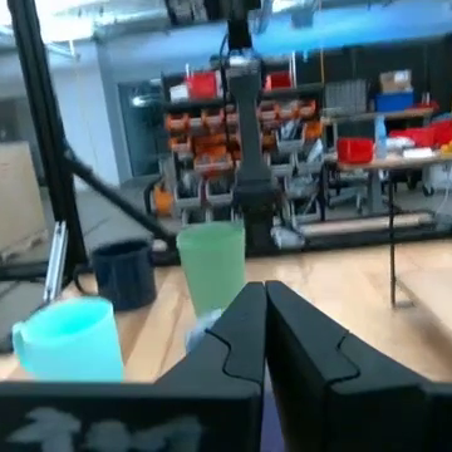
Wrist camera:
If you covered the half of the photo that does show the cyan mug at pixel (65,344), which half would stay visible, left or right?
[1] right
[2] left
1

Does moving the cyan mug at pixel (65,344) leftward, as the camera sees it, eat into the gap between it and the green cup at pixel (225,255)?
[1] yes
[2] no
2

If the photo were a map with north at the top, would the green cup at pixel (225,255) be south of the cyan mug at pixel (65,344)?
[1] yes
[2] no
2

